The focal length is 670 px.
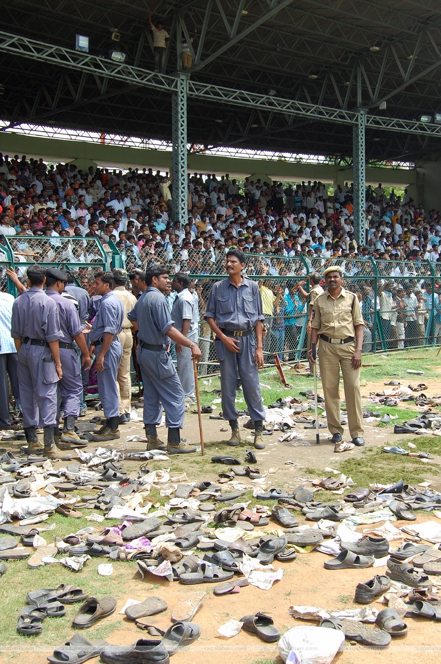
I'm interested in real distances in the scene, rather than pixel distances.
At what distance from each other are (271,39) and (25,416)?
58.2 ft

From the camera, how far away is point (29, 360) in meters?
6.46

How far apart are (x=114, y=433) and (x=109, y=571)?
3386 millimetres

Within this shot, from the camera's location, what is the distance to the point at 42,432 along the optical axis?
7.65m

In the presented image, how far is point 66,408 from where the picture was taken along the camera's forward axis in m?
7.25

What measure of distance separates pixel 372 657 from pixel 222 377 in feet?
13.4

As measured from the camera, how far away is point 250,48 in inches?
841

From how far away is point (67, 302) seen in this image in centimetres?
696

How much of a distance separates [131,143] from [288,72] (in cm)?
778

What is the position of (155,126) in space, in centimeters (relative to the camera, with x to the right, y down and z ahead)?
(-268, -850, 2748)

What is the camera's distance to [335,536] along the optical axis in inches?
176

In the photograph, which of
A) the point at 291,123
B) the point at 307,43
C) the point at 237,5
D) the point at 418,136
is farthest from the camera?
the point at 418,136

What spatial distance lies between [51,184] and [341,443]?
45.9 ft

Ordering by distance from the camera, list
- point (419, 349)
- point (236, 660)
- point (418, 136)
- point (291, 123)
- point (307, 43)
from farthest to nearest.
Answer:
point (418, 136) → point (291, 123) → point (307, 43) → point (419, 349) → point (236, 660)

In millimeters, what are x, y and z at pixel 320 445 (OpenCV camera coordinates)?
(1063, 1208, 7110)

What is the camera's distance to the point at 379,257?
20.2 metres

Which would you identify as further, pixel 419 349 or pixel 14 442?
pixel 419 349

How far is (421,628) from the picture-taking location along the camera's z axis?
330 cm

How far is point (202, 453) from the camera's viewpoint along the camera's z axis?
6610 mm

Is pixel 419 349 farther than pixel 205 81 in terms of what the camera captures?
No

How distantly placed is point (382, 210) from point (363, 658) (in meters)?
26.5

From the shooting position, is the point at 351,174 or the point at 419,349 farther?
the point at 351,174

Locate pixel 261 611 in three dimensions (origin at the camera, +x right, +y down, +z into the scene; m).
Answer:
(0.21, 1.46, 3.50)
